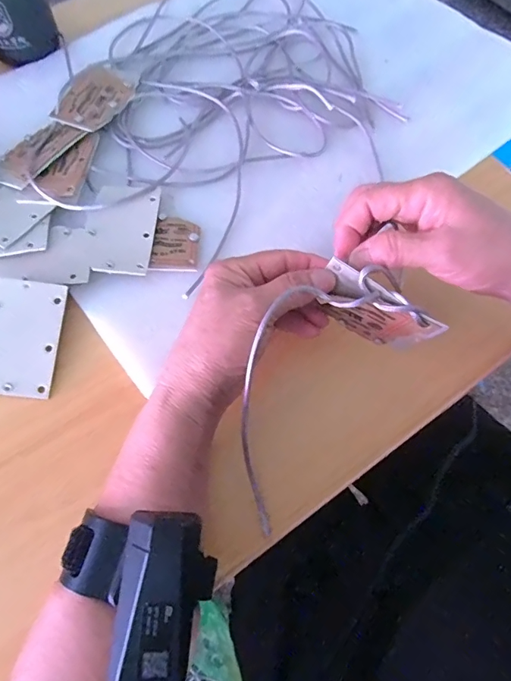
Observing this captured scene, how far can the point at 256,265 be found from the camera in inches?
10.67

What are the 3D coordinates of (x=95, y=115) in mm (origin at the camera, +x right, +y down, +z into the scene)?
(-144, -202, 385)

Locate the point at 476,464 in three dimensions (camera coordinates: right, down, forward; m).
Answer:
(0.213, 0.119, 0.413)

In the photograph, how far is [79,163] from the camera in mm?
371

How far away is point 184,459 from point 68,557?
74 mm

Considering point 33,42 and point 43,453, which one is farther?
point 33,42

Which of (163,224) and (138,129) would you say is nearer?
(163,224)

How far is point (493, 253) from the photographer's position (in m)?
0.248

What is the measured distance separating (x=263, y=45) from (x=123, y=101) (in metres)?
0.160

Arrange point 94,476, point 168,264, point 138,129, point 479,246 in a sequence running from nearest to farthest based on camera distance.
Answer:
1. point 479,246
2. point 94,476
3. point 168,264
4. point 138,129

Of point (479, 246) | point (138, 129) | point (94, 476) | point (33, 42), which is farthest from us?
point (33, 42)

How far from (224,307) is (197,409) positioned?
0.061 meters

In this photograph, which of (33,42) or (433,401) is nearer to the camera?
(433,401)

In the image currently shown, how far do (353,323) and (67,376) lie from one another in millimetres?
214

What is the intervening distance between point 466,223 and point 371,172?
6.39 inches

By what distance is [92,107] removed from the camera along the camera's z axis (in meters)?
0.388

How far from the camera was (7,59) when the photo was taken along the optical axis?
44.7 cm

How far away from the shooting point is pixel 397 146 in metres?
0.394

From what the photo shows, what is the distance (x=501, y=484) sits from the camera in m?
0.396

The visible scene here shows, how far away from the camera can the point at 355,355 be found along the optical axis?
1.105 feet

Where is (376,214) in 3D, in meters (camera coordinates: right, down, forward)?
(0.075, -0.078, 0.265)

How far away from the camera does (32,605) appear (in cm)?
25.8

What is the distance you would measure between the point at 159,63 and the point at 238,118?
10.8 centimetres
